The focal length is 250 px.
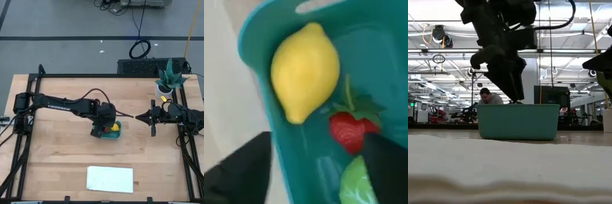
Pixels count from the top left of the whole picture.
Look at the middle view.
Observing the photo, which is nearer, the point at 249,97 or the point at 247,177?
the point at 247,177

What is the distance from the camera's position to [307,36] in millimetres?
148

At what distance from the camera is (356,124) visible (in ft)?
0.506

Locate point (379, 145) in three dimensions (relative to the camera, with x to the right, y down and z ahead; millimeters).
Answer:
(26, 16, 91)

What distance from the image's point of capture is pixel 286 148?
0.512 feet

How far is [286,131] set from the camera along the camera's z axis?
0.164 m

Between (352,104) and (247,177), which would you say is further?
(352,104)

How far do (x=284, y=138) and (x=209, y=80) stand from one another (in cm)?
8.5

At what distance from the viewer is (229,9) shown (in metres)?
0.196

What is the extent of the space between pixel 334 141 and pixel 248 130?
0.215ft

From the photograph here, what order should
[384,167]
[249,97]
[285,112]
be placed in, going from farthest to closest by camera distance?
1. [249,97]
2. [285,112]
3. [384,167]

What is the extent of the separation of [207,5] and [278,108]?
10.9cm

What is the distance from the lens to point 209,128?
19.8 cm

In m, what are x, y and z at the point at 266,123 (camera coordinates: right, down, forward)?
(-0.030, 0.016, 0.189)

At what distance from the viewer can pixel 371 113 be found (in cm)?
16.2

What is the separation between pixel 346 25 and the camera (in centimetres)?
17.3

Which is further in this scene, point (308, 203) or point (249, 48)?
point (308, 203)

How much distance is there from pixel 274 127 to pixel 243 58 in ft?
0.140

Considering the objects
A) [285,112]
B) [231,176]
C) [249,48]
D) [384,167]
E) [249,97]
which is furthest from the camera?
[249,97]

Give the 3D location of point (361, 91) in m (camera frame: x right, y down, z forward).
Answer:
(0.038, -0.007, 0.174)

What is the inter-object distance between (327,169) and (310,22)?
0.100 metres

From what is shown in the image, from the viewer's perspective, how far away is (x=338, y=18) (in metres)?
0.163
